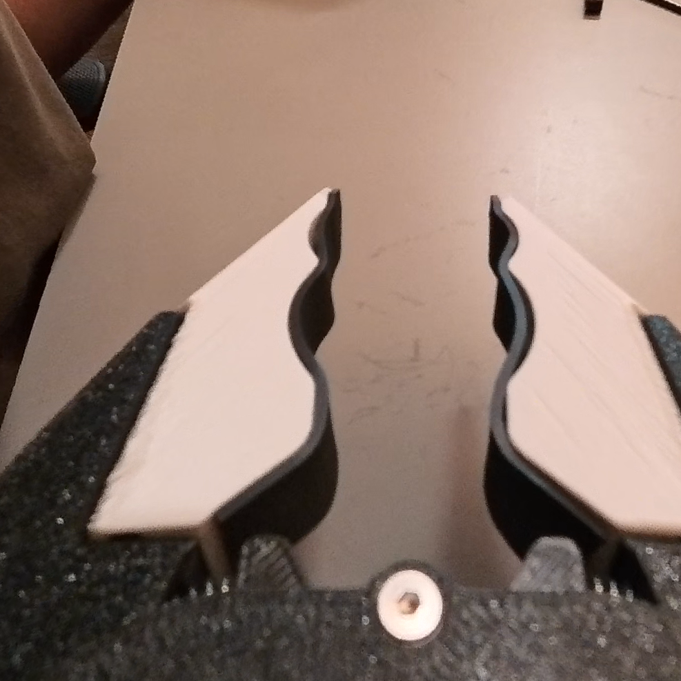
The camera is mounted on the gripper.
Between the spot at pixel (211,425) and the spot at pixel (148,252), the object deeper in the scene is the spot at pixel (148,252).
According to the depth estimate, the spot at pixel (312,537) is 17 centimetres from the camera.
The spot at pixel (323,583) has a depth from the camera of 17 centimetres.
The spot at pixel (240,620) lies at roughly 6 centimetres from the camera.
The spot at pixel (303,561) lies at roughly 17 centimetres from the camera.
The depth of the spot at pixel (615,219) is 19 centimetres.
